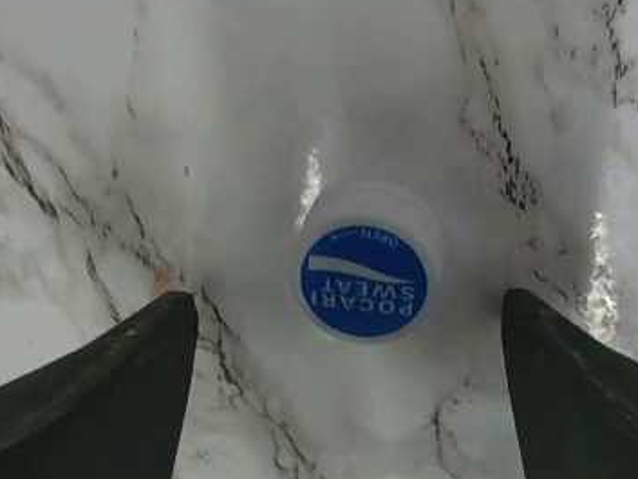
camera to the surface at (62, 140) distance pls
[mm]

About 151 millimeters.

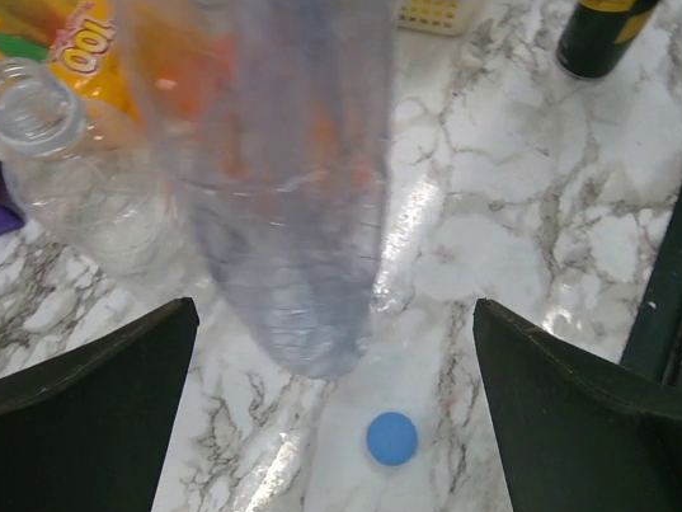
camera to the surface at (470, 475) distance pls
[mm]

About 313 millimeters.

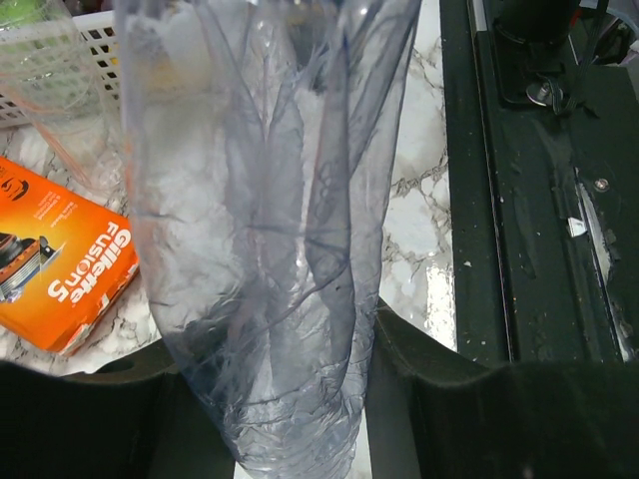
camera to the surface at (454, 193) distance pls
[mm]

About 311 millimeters.

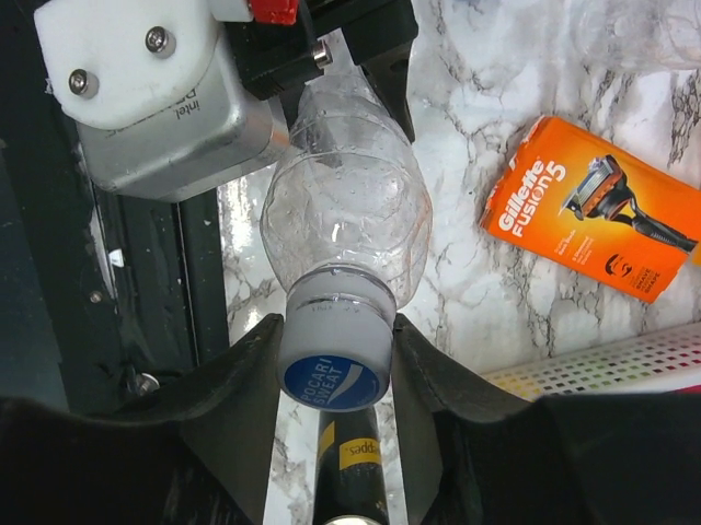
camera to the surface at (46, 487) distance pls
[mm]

About 38 millimeters.

